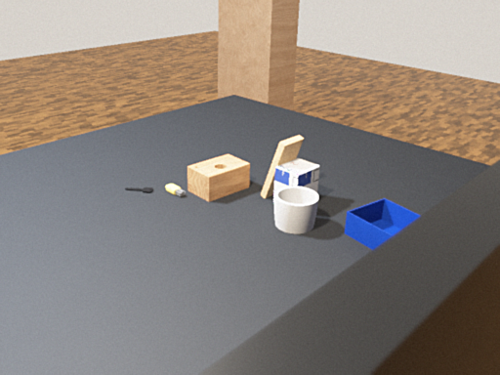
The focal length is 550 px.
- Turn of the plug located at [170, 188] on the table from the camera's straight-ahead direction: 46 deg
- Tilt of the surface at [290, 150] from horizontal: 71 deg
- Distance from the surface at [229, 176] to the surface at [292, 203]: 135 mm
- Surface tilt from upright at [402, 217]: 0 deg
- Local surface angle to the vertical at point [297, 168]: 90 deg
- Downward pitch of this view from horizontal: 25 deg
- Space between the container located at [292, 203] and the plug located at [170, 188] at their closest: 180 mm
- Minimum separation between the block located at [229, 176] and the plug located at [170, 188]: 16 mm
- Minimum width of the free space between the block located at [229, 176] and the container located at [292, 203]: 119 mm
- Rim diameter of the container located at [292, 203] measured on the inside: 62 mm
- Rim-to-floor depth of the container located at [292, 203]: 50 mm
